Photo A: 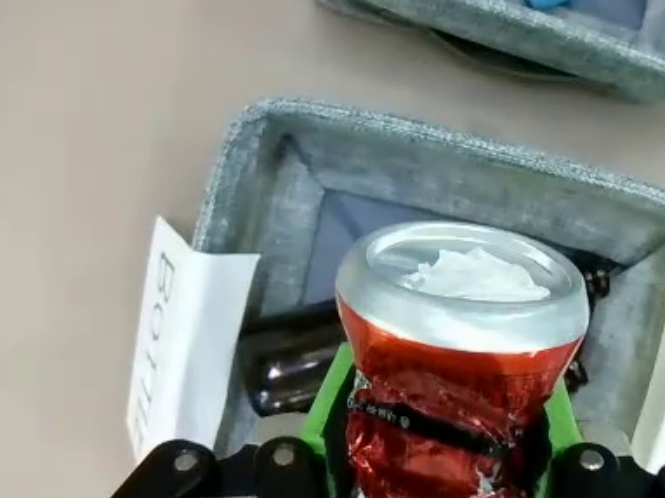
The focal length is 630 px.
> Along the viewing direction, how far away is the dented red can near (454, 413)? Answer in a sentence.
Relative to the camera, the dented red can near (454, 413) sits at a depth of 114 mm.
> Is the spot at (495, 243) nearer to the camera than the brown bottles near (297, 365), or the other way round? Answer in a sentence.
Between the brown bottles near (297, 365) and the spot at (495, 243), the one closer to the camera is the spot at (495, 243).
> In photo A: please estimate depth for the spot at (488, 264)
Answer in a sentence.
Seen from the camera, the spot at (488, 264) lies at a depth of 124 mm.
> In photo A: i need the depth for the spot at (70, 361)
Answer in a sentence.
The spot at (70, 361) sits 381 mm from the camera.
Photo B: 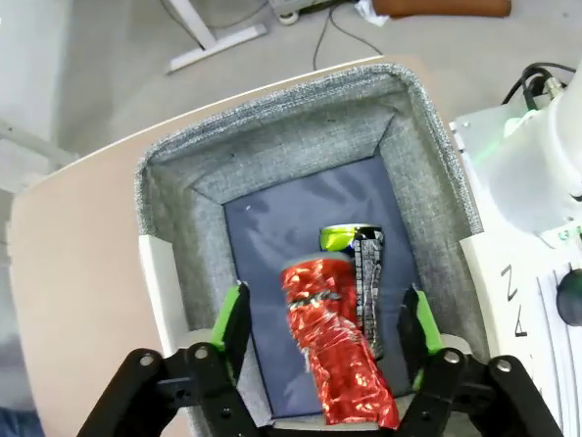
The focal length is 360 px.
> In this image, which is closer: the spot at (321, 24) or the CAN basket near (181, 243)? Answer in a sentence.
For the spot at (321, 24) versus the CAN basket near (181, 243), closer to the camera is the CAN basket near (181, 243).
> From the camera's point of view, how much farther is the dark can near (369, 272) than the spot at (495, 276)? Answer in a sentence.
The distance from the camera to the dark can near (369, 272) exceeds that to the spot at (495, 276) by 76 mm.
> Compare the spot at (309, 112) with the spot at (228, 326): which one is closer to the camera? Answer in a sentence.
In the depth comparison of the spot at (309, 112) and the spot at (228, 326), the closer one is the spot at (228, 326).
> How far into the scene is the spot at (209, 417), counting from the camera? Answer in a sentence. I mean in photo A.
The distance between the lens and the spot at (209, 417) is 310 mm.
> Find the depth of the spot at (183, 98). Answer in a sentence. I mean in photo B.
From where the picture was taken, the spot at (183, 98) is about 1360 mm away.
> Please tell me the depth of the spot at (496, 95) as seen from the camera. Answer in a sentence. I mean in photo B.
By my estimate, the spot at (496, 95) is 1107 mm from the camera.
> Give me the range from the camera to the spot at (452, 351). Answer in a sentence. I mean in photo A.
The spot at (452, 351) has a depth from the camera of 110 mm.
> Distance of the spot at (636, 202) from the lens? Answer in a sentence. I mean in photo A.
The spot at (636, 202) has a depth from the camera of 238 mm.
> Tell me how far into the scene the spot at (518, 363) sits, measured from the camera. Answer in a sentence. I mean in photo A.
Along the camera's viewing axis, the spot at (518, 363) is 110 mm out.
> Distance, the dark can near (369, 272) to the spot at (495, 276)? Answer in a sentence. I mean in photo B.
Measured in 3D, the distance from the dark can near (369, 272) to the spot at (495, 276) is 99 mm.
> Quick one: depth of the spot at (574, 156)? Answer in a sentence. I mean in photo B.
The z-distance from the camera to the spot at (574, 156) is 230 mm.
